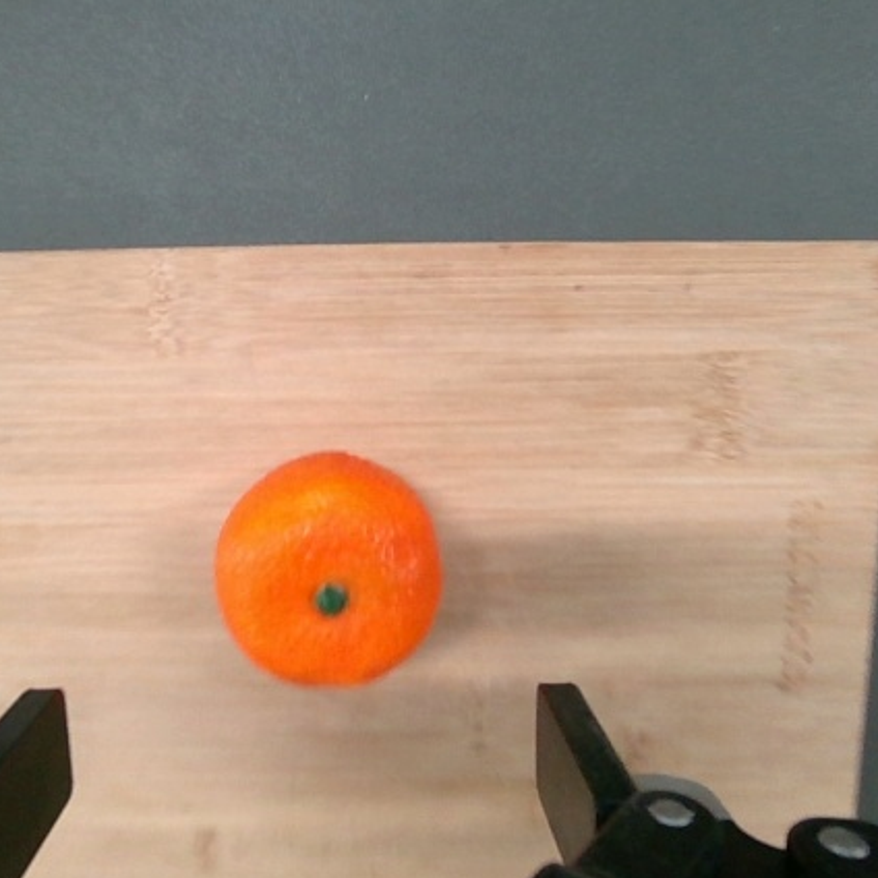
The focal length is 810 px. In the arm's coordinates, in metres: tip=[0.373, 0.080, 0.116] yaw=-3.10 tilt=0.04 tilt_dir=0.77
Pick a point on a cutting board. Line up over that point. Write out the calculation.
Cutting board: at (682, 469)
Where the gripper would land: (325, 637)
Error right in the image ≈ 0.116 m
Error up in the image ≈ 0.037 m
Image right, in the arm's axes = (cos(yaw), sin(yaw)) = (cos(-3.10), sin(-3.10)) = (-0.999, -0.042)
Image up, in the arm's axes = (-sin(yaw), cos(yaw)) = (0.042, -0.999)
Move = error right × image right + error up × image up = 0.116 × (-0.999, -0.042) + 0.037 × (0.042, -0.999) = (-0.114, -0.042) m
Target = tip + move = (0.373, 0.080) + (-0.114, -0.042) = (0.259, 0.038) m
Length of the move = √((-0.114)² + (-0.042)²) = 0.121 m
Already lined up (within 0.02 m)? 0.121 ≥ 0.02, so no
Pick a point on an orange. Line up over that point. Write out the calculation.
Orange: at (332, 566)
Where the gripper would land: (325, 637)
Error right in the image ≈ 0.002 m
Error up in the image ≈ 0.021 m
Image right, in the arm's axes = (cos(yaw), sin(yaw)) = (cos(-3.10), sin(-3.10)) = (-0.999, -0.042)
Image up, in the arm's axes = (-sin(yaw), cos(yaw)) = (0.042, -0.999)
Move = error right × image right + error up × image up = 0.002 × (-0.999, -0.042) + 0.021 × (0.042, -0.999) = (-0.001, -0.021) m
Target = tip + move = (0.373, 0.080) + (-0.001, -0.021) = (0.372, 0.059) m
Length of the move = √((-0.001)² + (-0.021)²) = 0.021 m
Already lined up (within 0.02 m)? 0.021 ≥ 0.02, so no
